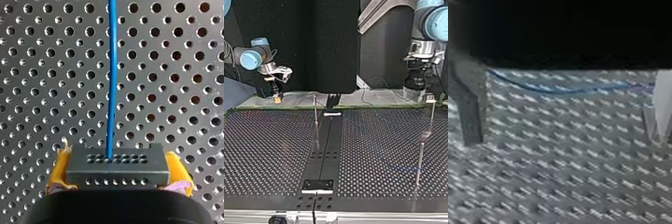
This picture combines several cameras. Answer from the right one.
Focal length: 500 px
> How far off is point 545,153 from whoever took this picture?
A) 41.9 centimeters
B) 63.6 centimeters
A) 41.9 centimeters
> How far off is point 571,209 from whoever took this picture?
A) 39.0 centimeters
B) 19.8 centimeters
A) 39.0 centimeters
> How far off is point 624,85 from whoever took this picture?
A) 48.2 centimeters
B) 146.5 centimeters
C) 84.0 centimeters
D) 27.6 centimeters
A) 48.2 centimeters
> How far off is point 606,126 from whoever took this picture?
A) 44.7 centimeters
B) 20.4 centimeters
A) 44.7 centimeters
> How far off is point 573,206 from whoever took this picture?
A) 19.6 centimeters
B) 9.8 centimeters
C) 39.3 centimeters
C) 39.3 centimeters
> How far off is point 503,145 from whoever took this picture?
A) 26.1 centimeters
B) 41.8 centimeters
B) 41.8 centimeters
